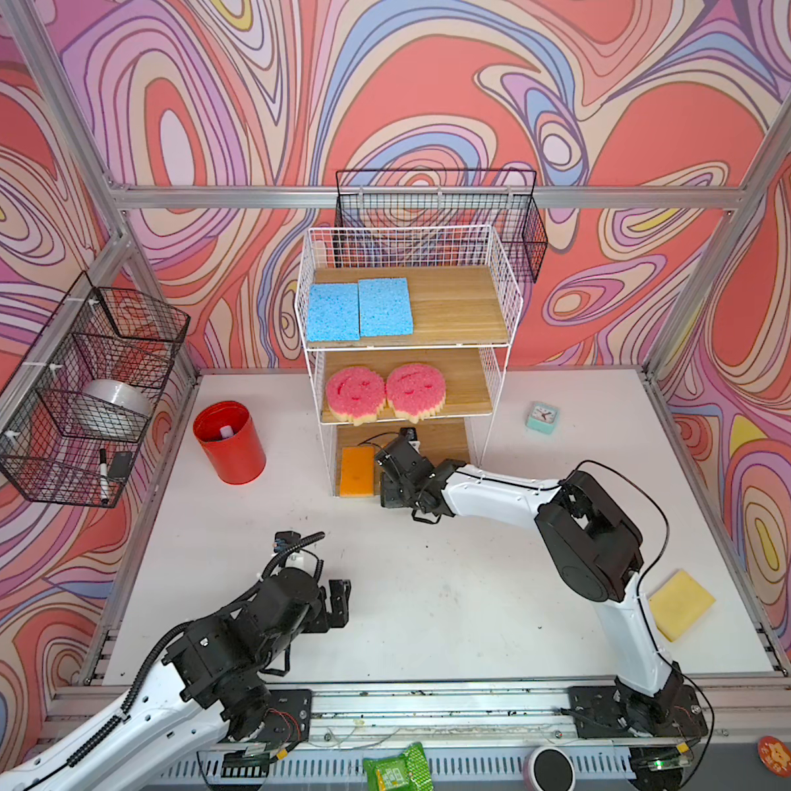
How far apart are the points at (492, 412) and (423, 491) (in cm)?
19.5
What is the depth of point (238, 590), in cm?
60.6
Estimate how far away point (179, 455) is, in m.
1.07
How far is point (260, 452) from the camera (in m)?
1.07
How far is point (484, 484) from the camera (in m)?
0.66
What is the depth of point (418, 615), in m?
0.85
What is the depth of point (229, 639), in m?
0.56
